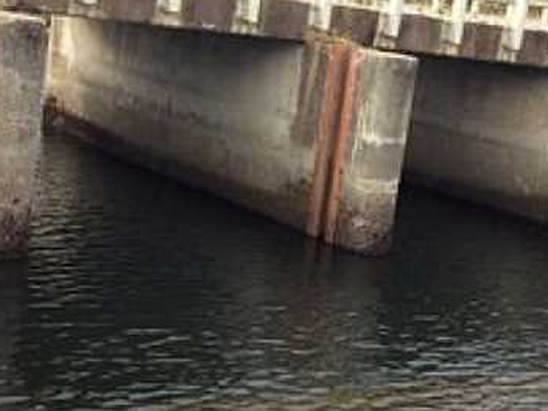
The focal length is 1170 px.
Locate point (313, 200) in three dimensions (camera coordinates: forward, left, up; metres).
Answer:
(25.22, -0.85, 0.11)

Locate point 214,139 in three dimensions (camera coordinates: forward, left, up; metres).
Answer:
(28.95, 1.49, 1.63)

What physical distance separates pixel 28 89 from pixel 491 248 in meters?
12.0

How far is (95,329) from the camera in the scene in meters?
18.2

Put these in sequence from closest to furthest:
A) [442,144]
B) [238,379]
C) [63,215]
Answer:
[238,379] < [63,215] < [442,144]

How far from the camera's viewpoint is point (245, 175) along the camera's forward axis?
90.8ft

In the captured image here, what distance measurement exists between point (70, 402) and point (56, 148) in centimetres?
2021

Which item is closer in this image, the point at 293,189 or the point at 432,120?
the point at 293,189

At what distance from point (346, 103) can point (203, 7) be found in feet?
11.7

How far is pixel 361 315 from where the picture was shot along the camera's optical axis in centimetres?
2074

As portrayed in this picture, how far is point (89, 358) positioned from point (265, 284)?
5.86 meters

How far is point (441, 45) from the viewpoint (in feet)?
88.6

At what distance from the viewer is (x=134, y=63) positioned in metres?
32.5

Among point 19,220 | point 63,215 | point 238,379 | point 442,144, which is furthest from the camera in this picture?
point 442,144

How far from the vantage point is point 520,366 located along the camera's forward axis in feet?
61.3

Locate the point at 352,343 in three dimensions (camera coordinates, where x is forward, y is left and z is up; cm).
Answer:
(1904, -128, -225)

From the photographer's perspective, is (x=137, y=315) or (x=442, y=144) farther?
(x=442, y=144)

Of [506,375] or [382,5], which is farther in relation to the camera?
[382,5]

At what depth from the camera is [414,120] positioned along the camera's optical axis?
33.6 metres

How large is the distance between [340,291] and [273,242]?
11.3ft

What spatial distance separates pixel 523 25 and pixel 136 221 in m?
10.3

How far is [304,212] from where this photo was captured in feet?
83.8

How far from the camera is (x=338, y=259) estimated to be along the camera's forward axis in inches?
957
